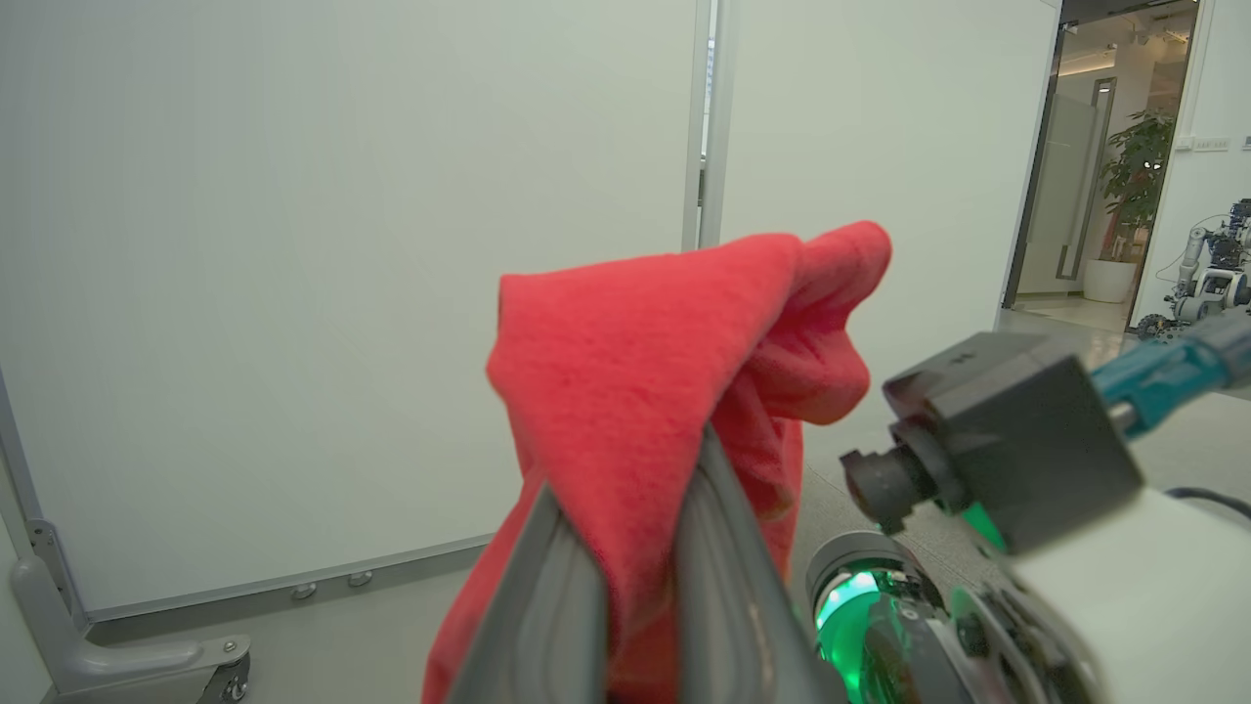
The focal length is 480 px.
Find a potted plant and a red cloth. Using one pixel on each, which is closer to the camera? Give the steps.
Potted plant: at (1131, 174), depth ≈ 365.5 cm
Red cloth: at (645, 338), depth ≈ 8.1 cm
Depths: 8.1 < 365.5
Closer: red cloth
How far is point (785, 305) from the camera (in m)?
0.100
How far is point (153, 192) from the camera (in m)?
0.558
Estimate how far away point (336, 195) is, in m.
0.644
